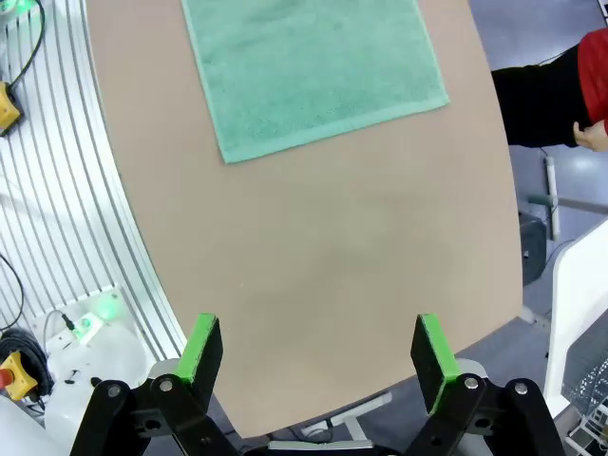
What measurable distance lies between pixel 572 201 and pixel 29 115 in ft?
7.46

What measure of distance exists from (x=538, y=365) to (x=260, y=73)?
259.8cm

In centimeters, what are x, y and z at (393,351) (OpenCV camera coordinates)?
(14.7, 19.3, 54.1)

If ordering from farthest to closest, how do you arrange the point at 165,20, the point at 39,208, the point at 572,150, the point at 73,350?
the point at 572,150, the point at 39,208, the point at 73,350, the point at 165,20

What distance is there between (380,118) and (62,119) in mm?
539

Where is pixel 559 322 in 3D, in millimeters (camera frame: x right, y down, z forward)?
(625, 214, 667)

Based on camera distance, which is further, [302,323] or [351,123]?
[302,323]

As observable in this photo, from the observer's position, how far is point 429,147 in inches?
19.17

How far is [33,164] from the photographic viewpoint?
47.8 cm

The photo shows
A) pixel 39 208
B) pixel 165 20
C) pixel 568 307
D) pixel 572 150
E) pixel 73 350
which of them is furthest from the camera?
pixel 572 150

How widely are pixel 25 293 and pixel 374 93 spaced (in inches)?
28.61

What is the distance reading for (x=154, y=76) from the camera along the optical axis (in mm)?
383

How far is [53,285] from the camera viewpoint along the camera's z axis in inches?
20.71

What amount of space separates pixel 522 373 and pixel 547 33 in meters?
2.27

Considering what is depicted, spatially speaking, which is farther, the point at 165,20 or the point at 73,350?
the point at 73,350

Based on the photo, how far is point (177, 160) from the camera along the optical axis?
413 mm

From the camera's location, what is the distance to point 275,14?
0.40 metres

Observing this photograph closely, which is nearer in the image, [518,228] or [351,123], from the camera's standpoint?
[351,123]

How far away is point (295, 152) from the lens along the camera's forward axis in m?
0.45

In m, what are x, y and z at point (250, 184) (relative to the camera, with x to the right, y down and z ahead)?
(-0.072, -0.066, 0.440)

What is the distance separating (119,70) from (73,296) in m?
0.42

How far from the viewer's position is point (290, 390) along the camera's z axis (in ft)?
1.68

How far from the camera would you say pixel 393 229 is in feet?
1.63
